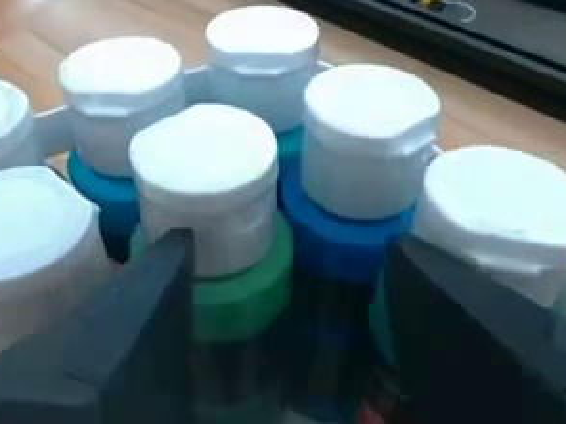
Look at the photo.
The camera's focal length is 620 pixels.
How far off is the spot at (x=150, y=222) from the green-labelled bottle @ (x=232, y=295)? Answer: roughly 0.019 metres
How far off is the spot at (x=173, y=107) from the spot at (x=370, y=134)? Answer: roughly 0.043 metres
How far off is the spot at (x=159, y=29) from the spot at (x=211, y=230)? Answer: roughly 0.290 metres
